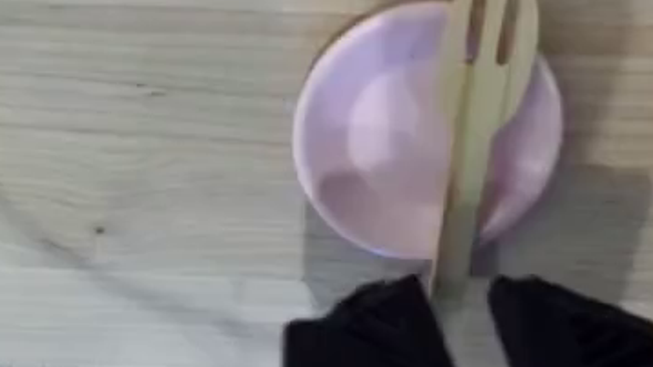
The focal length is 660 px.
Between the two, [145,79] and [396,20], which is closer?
[396,20]

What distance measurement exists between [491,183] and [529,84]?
0.031 metres

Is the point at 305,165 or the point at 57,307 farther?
the point at 57,307

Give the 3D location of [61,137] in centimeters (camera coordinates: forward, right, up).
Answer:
(21.8, -8.7, 1.5)

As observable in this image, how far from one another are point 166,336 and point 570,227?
150 millimetres

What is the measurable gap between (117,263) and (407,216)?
0.105 metres

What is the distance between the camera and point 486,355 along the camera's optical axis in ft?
0.799

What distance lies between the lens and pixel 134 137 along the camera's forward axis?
21.7 cm

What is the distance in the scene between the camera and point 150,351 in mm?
249

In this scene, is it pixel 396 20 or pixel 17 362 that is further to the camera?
pixel 17 362

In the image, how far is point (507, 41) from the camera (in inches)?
7.77

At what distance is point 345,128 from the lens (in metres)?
0.207

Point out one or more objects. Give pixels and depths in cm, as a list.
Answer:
- wooden fork (476,128): 20.2 cm
- pink plate (358,136): 20.9 cm

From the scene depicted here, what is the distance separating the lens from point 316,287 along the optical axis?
0.235 m

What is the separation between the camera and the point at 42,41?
207mm

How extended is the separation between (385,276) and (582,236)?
0.067m

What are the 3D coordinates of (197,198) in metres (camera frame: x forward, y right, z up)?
(0.224, -0.044, -0.005)

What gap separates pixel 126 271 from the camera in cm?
23.6
